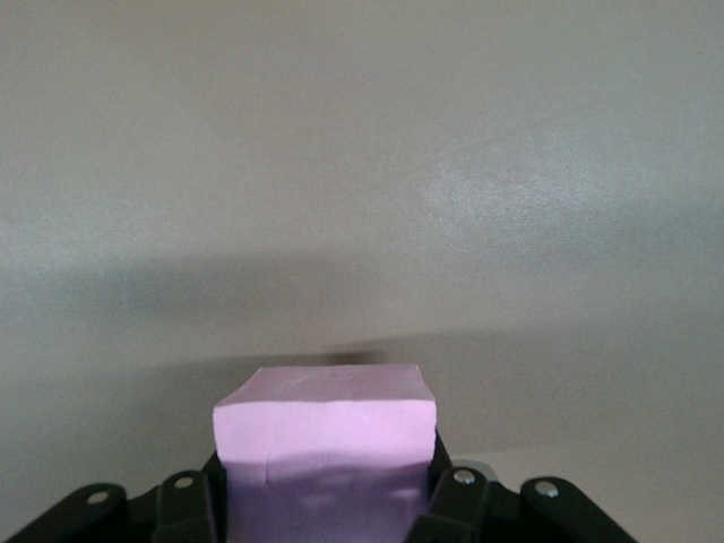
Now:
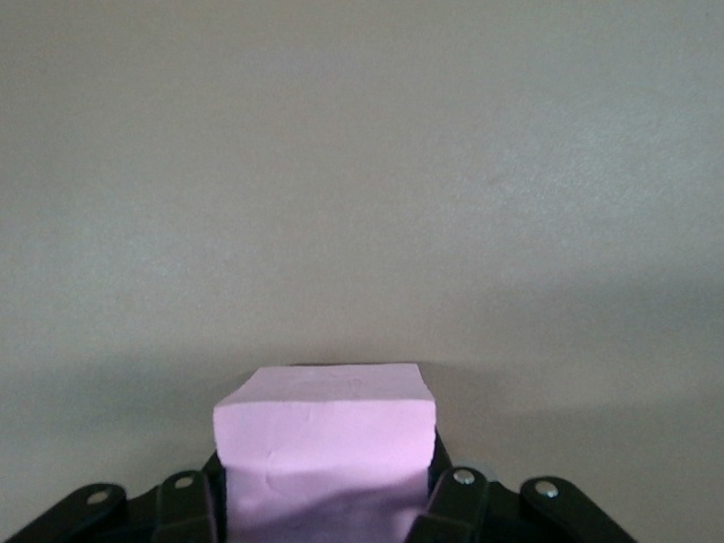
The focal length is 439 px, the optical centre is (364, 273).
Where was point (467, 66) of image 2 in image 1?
hidden
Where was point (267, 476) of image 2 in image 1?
moved
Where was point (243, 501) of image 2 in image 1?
moved
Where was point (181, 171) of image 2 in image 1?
out of view
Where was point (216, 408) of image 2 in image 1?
moved
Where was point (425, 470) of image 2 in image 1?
moved
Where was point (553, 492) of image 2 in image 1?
on the gripper
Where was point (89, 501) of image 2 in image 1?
on the gripper
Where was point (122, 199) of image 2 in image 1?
out of view
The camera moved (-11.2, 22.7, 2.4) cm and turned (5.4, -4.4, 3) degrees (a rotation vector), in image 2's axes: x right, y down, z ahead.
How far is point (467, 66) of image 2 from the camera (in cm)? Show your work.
Same point in image 1: hidden, so can't triangulate
Depth by eye ≈ 19.0 cm
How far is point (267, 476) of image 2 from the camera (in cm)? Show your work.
Same point in image 1: it moved, so can't triangulate
Depth by eye ≈ 11.8 cm
